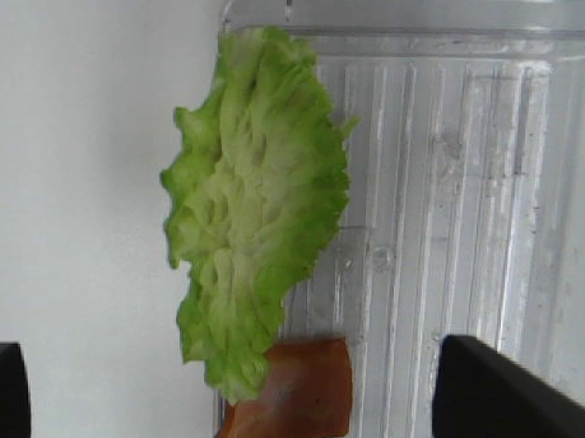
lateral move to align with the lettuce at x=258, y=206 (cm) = right: 1
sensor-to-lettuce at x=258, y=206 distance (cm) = 21
